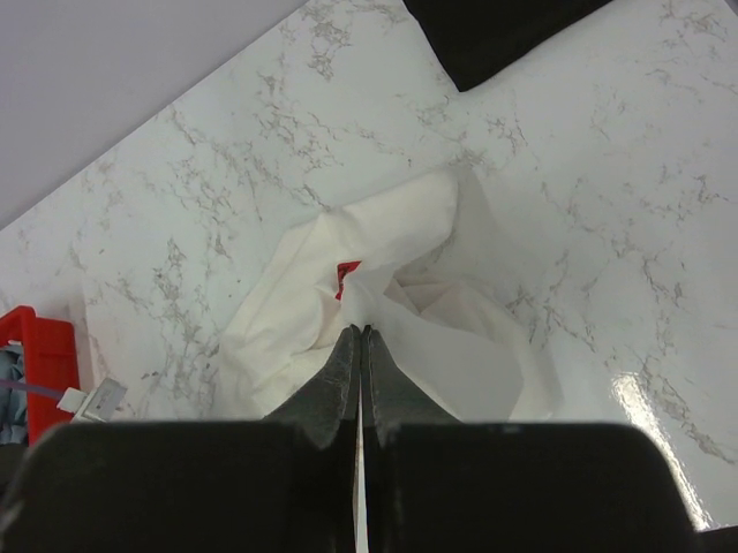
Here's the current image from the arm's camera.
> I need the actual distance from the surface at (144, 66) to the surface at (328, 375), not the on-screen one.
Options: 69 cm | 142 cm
69 cm
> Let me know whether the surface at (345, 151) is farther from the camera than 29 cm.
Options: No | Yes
Yes
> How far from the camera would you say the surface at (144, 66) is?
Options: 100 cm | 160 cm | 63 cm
63 cm
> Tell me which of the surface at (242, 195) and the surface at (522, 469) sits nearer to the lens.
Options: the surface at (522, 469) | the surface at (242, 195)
the surface at (522, 469)
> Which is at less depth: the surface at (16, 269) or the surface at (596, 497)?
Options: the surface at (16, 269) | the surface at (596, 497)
the surface at (596, 497)
